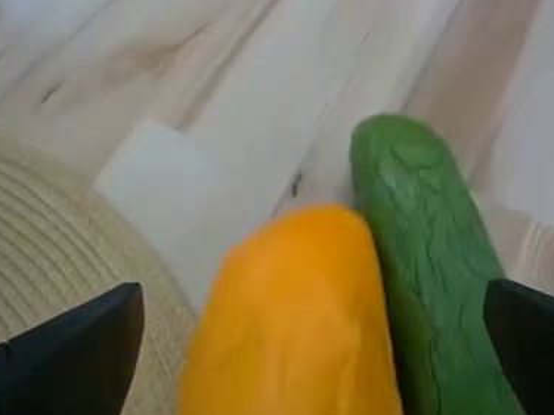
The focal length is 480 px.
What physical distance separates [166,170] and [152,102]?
0.04 metres

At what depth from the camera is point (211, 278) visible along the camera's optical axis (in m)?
0.18

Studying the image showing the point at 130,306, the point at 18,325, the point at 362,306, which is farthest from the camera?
the point at 18,325

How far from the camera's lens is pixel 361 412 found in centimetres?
11.3

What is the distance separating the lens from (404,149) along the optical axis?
162mm

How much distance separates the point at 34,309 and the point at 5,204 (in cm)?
4.8

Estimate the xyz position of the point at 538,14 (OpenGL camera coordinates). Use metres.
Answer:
(0.124, 0.091, -0.229)

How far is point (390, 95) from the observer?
210 mm

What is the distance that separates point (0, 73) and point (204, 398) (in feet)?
0.63

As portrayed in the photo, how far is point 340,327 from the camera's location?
119 millimetres

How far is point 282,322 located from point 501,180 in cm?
11.9

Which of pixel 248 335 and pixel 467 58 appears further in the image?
pixel 467 58

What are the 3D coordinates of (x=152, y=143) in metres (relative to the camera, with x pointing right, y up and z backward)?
(-0.053, 0.027, -0.204)

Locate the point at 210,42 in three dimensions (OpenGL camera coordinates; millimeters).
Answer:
(-32, 78, -228)

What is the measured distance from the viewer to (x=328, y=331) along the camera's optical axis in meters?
0.12

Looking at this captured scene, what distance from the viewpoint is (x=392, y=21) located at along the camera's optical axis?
9.03 inches

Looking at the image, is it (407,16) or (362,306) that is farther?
(407,16)

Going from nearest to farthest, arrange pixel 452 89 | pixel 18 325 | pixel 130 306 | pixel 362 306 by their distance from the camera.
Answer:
pixel 130 306 < pixel 362 306 < pixel 18 325 < pixel 452 89

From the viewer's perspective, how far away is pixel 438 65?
0.712 ft

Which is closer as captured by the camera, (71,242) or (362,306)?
(362,306)

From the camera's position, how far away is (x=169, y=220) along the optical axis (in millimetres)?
188

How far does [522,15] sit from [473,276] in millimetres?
153
